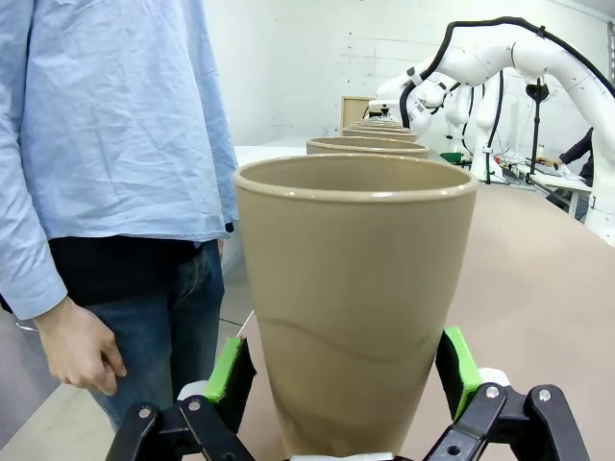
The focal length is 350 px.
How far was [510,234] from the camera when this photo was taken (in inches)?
20.85

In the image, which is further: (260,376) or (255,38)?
(255,38)

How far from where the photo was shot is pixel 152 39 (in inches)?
12.53

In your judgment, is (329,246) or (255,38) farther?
(255,38)

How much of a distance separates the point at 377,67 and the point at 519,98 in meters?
1.47

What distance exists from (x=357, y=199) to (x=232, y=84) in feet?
8.31

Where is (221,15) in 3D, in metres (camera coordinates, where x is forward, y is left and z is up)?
(1.931, 0.570, 1.453)

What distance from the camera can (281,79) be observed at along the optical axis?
11.309ft

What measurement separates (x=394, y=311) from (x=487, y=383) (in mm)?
42

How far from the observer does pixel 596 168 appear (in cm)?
69.9

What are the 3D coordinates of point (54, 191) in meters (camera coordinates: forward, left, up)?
(0.299, 0.269, 0.047)

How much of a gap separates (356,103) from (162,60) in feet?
6.72

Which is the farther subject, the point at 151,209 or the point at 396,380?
the point at 151,209

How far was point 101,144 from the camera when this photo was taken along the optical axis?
1.013 feet

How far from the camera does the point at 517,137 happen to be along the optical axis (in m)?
2.71

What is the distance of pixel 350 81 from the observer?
132.69 inches

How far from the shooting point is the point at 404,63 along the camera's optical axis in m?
3.20

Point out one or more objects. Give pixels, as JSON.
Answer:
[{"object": "cups", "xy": [370, 146]}]
